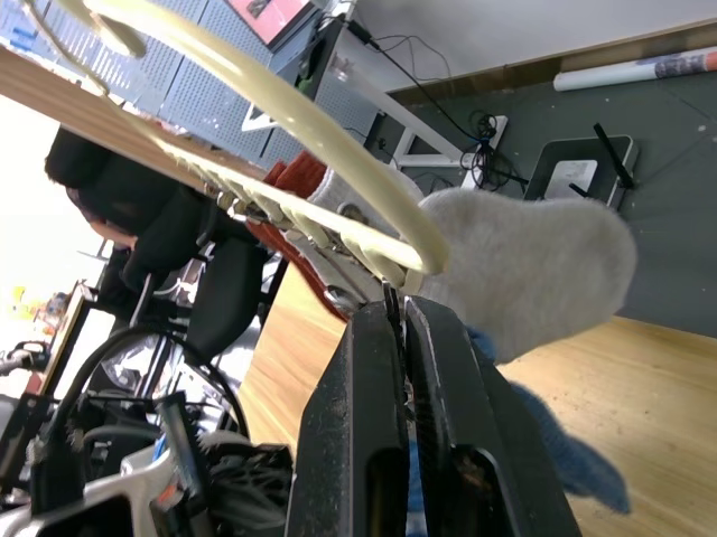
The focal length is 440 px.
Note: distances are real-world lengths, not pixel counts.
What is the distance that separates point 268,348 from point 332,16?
84.3cm

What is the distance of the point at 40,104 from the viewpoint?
44.2cm

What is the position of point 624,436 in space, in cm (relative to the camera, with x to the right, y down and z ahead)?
(17.8, 11.3, 29.1)

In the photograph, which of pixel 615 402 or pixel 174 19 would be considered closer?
pixel 174 19

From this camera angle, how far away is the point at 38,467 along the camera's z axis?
0.534 ft

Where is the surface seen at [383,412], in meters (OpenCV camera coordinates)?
(0.003, 0.020, 0.062)

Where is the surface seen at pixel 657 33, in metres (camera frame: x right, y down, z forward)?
(0.665, -0.528, 0.967)

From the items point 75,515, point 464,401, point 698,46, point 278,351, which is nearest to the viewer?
point 464,401

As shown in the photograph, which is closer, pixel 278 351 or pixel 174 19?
pixel 174 19

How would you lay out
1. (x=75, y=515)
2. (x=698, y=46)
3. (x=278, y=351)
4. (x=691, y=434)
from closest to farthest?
(x=75, y=515), (x=691, y=434), (x=278, y=351), (x=698, y=46)

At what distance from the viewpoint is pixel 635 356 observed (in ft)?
0.989

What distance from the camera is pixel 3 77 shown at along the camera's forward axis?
0.425 metres

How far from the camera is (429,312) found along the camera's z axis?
8.3cm

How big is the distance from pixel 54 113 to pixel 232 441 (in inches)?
16.65

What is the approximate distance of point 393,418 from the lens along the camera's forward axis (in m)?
0.061

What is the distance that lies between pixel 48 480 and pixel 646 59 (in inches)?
51.12

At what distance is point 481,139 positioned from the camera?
1257mm

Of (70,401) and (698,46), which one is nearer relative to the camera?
(70,401)

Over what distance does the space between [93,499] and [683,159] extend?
1139 millimetres

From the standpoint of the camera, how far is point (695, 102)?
94.0cm

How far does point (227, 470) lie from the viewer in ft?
0.654

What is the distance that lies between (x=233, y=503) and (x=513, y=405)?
0.533ft

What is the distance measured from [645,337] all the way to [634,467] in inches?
3.37
